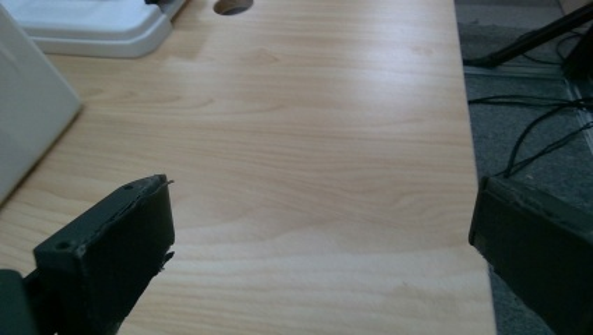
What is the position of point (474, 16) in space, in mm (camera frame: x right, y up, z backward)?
(805, 684, -1349)

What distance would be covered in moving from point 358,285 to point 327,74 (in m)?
0.18

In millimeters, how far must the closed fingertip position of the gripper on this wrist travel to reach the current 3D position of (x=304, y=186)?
102

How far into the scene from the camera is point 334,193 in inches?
8.20

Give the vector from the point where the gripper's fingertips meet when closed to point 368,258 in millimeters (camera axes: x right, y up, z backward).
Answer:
(35, -46, -69)

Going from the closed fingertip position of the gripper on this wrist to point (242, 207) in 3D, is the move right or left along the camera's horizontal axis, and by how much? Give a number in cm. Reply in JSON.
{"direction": "left", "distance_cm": 4.5}

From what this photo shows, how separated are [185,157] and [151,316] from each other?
114 millimetres

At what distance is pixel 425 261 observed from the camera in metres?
0.18

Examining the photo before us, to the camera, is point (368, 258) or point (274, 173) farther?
point (274, 173)

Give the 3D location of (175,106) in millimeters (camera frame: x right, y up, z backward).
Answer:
(-107, 55, -271)

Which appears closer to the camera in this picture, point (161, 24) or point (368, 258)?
point (368, 258)

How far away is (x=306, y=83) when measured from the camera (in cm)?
27.3

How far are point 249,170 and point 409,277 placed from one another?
0.417ft

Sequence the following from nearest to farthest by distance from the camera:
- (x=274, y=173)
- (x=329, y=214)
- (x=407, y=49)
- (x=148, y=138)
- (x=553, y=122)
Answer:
(x=329, y=214) < (x=274, y=173) < (x=148, y=138) < (x=407, y=49) < (x=553, y=122)

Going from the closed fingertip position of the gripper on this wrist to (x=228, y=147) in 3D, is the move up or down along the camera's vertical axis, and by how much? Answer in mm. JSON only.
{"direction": "up", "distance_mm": 25}

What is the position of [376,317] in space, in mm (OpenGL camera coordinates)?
(44, -81, -164)

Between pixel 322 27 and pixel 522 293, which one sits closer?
pixel 522 293

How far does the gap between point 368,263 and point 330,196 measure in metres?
0.05

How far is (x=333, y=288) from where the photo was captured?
0.571ft

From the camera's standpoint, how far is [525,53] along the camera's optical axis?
3.838ft

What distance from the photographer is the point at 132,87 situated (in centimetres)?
29.3

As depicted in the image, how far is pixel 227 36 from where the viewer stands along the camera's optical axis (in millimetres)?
325

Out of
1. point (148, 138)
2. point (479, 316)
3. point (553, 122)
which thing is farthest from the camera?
point (553, 122)

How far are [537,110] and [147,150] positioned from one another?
4.016 ft

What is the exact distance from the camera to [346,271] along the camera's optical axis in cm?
17.8

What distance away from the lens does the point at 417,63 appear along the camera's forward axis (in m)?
0.27

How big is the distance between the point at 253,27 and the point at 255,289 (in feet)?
0.90
